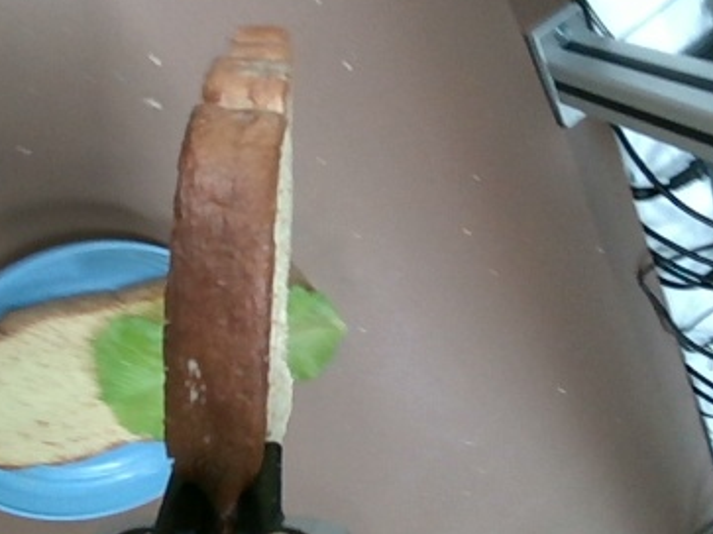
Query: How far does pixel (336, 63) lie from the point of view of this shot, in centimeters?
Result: ~46.2 centimeters
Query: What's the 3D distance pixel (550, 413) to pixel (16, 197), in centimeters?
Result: ~50.0 centimeters
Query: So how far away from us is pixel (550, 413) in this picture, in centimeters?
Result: ~71.2 centimeters
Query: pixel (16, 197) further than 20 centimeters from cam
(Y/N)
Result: Y
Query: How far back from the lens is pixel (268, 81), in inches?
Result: ~6.0 inches
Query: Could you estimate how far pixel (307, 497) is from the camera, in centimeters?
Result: ~62.0 centimeters
